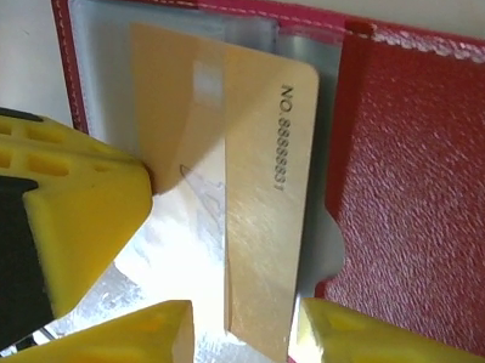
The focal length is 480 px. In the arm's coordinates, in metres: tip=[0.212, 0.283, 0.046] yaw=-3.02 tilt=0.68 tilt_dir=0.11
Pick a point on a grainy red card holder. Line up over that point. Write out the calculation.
Grainy red card holder: pixel (461, 176)
Where the gripper would land: (322, 250)
Offset right in the image ≈ 0.026 m
Offset up in the image ≈ 0.030 m
Image right, in the arm's axes = (cos(yaw), sin(yaw)) = (cos(-3.02), sin(-3.02)) = (-0.993, -0.121)
Image up, in the arm's axes = (-sin(yaw), cos(yaw)) = (0.121, -0.993)
Move = offset right × image right + offset up × image up = 0.026 × (-0.993, -0.121) + 0.030 × (0.121, -0.993) = (-0.022, -0.033) m
New position = tip + move = (0.212, 0.283) + (-0.022, -0.033) = (0.190, 0.250) m
Length of the move = √((-0.022)² + (-0.033)²) = 0.040 m
Lined up before moving (within 0.02 m)? 0.040 ≥ 0.02, so no
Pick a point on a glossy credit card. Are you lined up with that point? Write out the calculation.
Glossy credit card: pixel (260, 176)
Where the gripper would land: (322, 250)
Offset right in the image ≈ -0.016 m
Offset up in the image ≈ 0.016 m
Image right, in the arm's axes = (cos(yaw), sin(yaw)) = (cos(-3.02), sin(-3.02)) = (-0.993, -0.121)
Image up, in the arm's axes = (-sin(yaw), cos(yaw)) = (0.121, -0.993)
Move = offset right × image right + offset up × image up = -0.016 × (-0.993, -0.121) + 0.016 × (0.121, -0.993) = (0.018, -0.014) m
New position = tip + move = (0.212, 0.283) + (0.018, -0.014) = (0.230, 0.269) m
Length of the move = √(0.018² + (-0.014)²) = 0.023 m
Lined up (within 0.02 m)? 0.023 ≥ 0.02, so no
